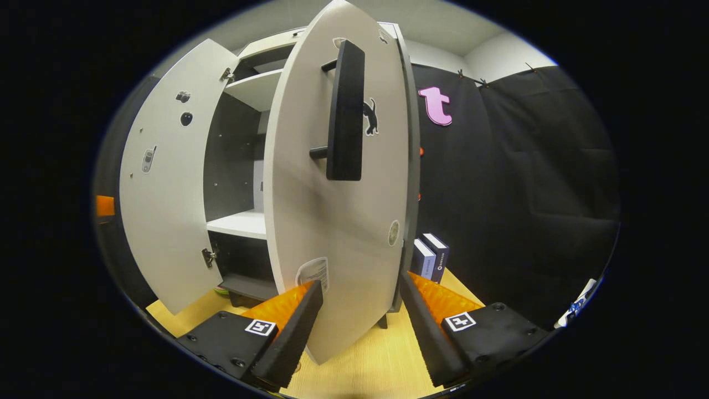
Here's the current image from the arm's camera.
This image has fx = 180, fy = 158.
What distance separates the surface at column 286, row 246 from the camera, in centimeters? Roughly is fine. 12 cm.
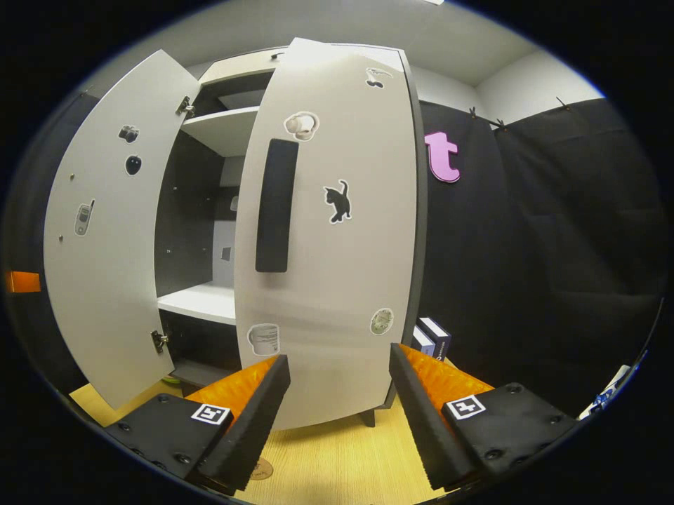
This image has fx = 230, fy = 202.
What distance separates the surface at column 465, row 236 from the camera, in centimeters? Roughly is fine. 86 cm.
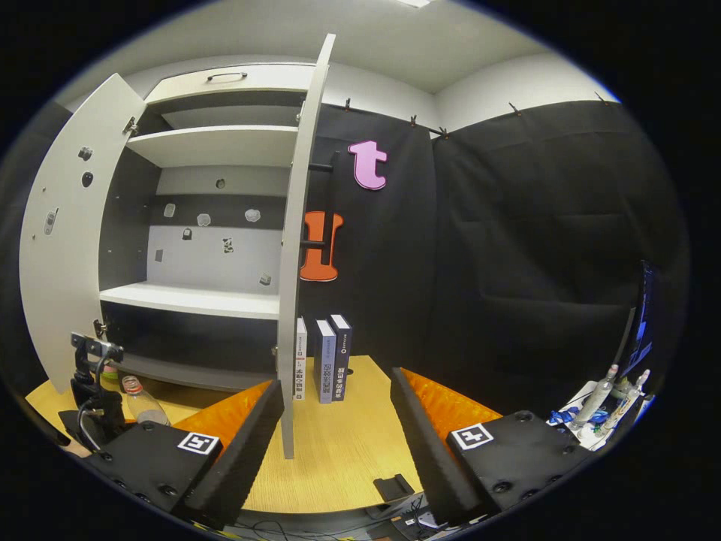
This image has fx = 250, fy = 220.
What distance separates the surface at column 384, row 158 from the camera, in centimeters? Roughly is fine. 106 cm.
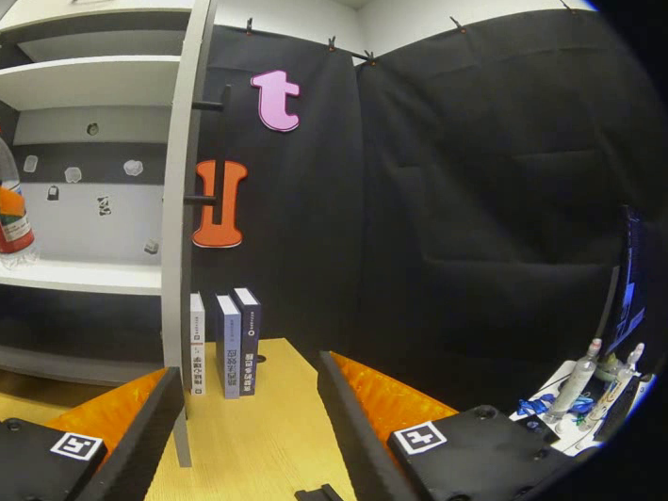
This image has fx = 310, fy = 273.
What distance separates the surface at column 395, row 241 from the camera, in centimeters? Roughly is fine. 115 cm.
